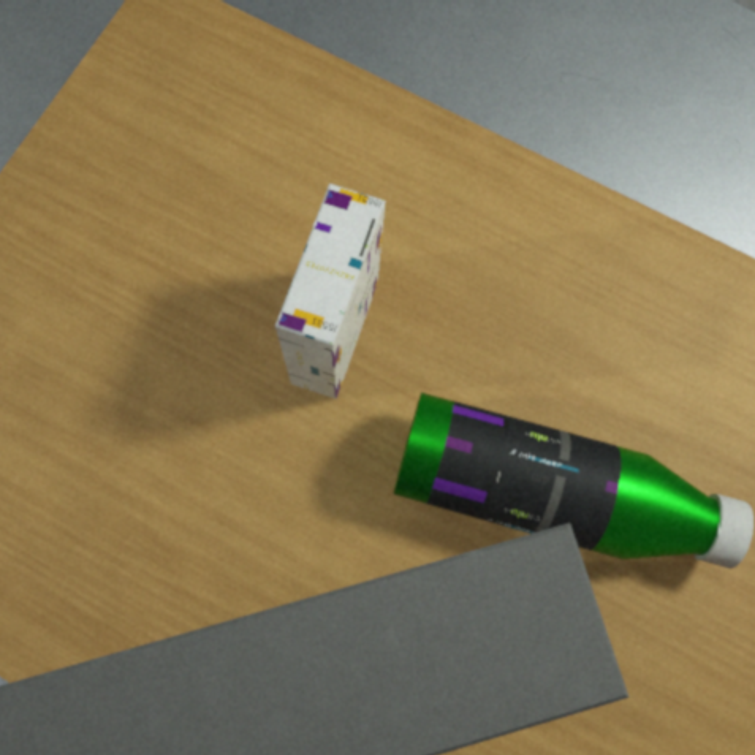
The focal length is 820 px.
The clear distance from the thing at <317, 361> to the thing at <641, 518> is 0.04 m.
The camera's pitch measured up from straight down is 15°.
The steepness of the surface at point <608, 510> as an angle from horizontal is 22°.
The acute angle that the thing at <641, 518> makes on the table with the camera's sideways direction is 15°.
